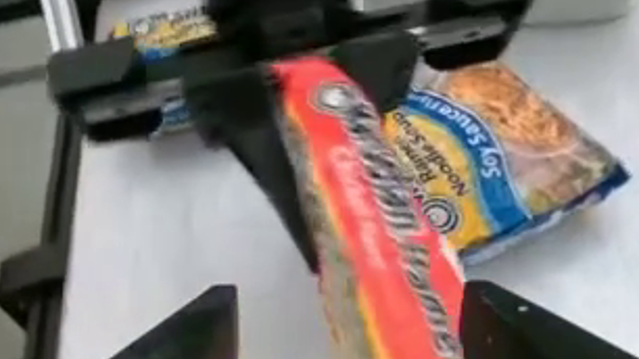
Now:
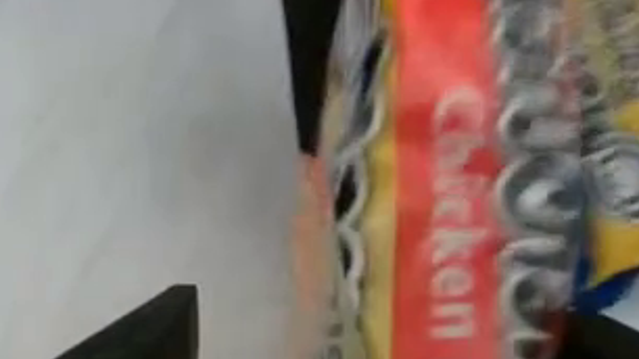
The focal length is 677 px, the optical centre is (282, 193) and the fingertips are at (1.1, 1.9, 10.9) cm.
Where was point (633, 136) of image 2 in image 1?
[437, 197]
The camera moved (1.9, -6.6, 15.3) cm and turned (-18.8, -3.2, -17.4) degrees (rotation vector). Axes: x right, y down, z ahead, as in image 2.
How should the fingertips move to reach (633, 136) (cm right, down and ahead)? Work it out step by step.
In image 1: (437, 197)
Lens distortion: small
Corrected for the turn = (437, 197) rotated by (18.8, 3.2, 17.4) degrees = (511, 25)
Disparity in x = 511 - 633 = -122 px
Pixels from centre = 511 - 282 = 229 px
Depth = (focal length * move right - pixels from centre * move ahead) / disparity = (677 * 1.9 - 229 * 15.3) / (-122) = (1286.3 - 3503.7) / (-122) = -2217.4 / (-122) = 18.2 cm
Right of the camera = (x - centre x) * depth / focal length = (633 - 282) * 18.2 / 677 = 9.4 cm
Down from the camera = (y - centre y) * depth / focal length = (136 - 193) * 18.2 / 677 = -1.5 cm
Offset = (right, down, depth) - fingertips = (9.4, -1.5, 18.2) - (1.1, 1.9, 10.9) = (8.3, -3.4, 7.3) cm
Between the fingers? no
